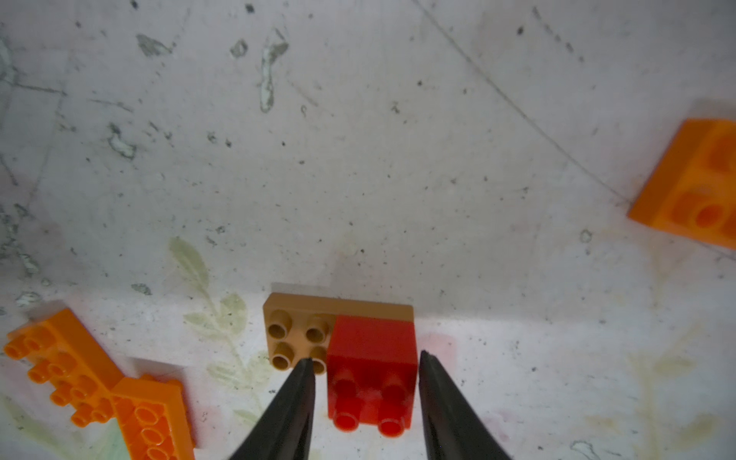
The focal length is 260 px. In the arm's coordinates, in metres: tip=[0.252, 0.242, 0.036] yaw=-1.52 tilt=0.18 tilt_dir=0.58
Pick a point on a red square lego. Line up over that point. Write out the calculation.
Red square lego: pixel (372, 358)
Where the gripper would land: (366, 372)
Error right in the picture ≈ 0.002 m
Error up in the picture ≈ 0.009 m
Picture right, in the arm's axes = (cos(yaw), sin(yaw)) = (cos(-1.52), sin(-1.52)) = (0.051, -0.999)
Picture up, in the arm's axes = (-sin(yaw), cos(yaw)) = (0.999, 0.051)
Move = error right × picture right + error up × picture up = 0.002 × (0.051, -0.999) + 0.009 × (0.999, 0.051) = (0.009, -0.002) m
Target = tip + move = (0.252, 0.242) + (0.009, -0.002) = (0.261, 0.240) m
Distance to move = √(0.009² + (-0.002)²) = 0.009 m
Lined up before the move (within 0.02 m)? 0.009 < 0.02, so yes
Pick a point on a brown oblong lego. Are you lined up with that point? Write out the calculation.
Brown oblong lego: pixel (302, 330)
Where the gripper would land: (366, 372)
Error right in the picture ≈ -0.029 m
Error up in the picture ≈ 0.004 m
Picture right, in the arm's axes = (cos(yaw), sin(yaw)) = (cos(-1.52), sin(-1.52)) = (0.051, -0.999)
Picture up, in the arm's axes = (-sin(yaw), cos(yaw)) = (0.999, 0.051)
Move = error right × picture right + error up × picture up = -0.029 × (0.051, -0.999) + 0.004 × (0.999, 0.051) = (0.003, 0.029) m
Target = tip + move = (0.252, 0.242) + (0.003, 0.029) = (0.255, 0.271) m
Distance to move = √(0.003² + 0.029²) = 0.029 m
Lined up (within 0.02 m)? 0.029 ≥ 0.02, so no
